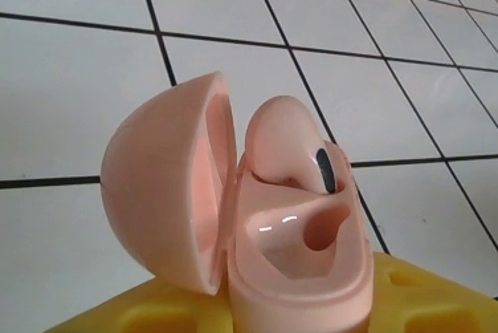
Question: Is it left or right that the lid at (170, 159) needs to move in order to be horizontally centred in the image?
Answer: right

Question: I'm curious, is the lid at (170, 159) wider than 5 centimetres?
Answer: no

